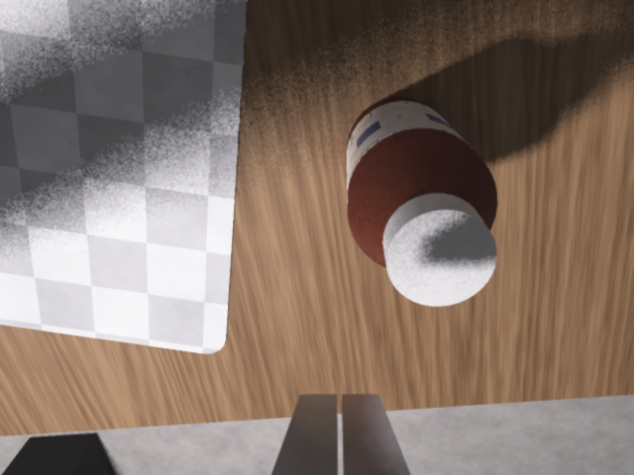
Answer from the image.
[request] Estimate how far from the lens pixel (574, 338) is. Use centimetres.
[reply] 28.5
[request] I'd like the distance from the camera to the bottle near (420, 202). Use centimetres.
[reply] 13.2
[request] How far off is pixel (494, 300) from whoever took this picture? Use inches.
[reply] 10.9
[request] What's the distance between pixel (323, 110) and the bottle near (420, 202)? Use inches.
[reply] 4.7
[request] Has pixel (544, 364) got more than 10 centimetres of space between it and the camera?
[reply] yes
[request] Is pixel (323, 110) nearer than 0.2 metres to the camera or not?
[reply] no
